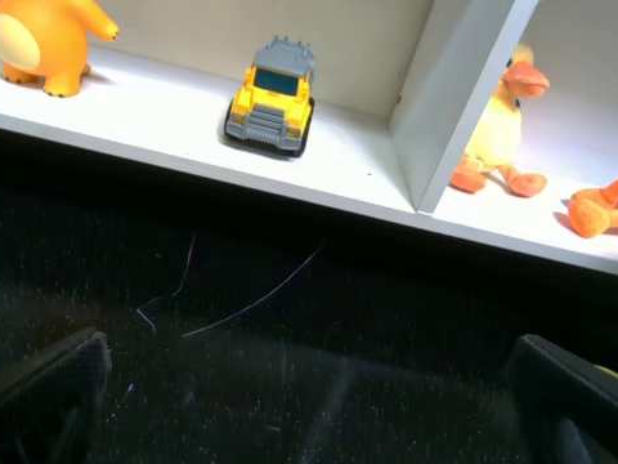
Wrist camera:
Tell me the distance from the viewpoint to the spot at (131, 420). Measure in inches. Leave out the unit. 8.8
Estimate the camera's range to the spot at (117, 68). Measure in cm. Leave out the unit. 39.1
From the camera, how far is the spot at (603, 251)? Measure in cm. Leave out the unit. 33.1
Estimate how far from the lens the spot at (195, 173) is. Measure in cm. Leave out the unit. 29.2
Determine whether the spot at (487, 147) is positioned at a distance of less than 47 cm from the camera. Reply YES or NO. YES
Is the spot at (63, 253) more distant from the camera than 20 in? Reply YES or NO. NO
